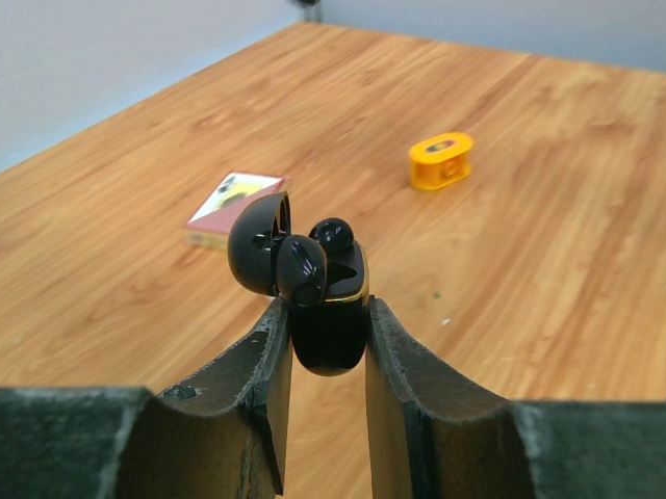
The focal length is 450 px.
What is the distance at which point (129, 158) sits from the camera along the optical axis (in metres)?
0.55

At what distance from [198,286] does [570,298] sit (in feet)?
0.95

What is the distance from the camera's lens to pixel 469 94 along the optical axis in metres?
0.56

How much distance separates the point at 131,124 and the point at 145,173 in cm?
14.4

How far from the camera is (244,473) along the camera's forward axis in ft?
0.18

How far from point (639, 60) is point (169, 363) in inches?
26.63

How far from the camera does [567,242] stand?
361mm

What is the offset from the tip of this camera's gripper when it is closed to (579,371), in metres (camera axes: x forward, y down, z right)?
(0.131, 0.058, 0.156)

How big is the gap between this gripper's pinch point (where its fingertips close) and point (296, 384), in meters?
0.17

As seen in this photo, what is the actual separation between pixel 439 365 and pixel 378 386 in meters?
0.02

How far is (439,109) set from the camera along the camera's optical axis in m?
0.55

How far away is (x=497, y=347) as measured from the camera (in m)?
0.30

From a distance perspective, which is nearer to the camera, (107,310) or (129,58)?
(107,310)

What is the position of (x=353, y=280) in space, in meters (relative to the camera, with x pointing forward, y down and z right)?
(0.121, 0.008, 0.005)

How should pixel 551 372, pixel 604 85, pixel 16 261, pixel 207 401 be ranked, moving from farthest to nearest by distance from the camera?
1. pixel 604 85
2. pixel 16 261
3. pixel 551 372
4. pixel 207 401

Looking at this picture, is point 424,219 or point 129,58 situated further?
point 129,58

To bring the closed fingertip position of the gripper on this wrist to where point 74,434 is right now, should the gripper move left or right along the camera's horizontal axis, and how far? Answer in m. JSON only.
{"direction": "left", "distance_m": 0.018}

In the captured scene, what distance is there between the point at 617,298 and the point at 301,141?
357 millimetres

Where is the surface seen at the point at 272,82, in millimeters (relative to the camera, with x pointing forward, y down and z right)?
(661, -244, -89)

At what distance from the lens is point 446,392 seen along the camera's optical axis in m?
0.08

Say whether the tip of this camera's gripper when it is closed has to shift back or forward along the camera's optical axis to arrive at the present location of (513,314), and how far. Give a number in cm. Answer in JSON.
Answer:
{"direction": "forward", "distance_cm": 16.9}

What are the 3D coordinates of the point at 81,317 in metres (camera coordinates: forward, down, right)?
(0.367, 0.056, -0.205)

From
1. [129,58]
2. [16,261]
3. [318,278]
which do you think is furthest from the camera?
[129,58]

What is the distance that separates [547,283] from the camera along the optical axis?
0.33 metres

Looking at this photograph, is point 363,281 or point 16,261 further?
point 16,261

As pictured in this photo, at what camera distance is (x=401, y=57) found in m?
0.68

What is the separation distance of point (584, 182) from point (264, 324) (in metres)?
0.40
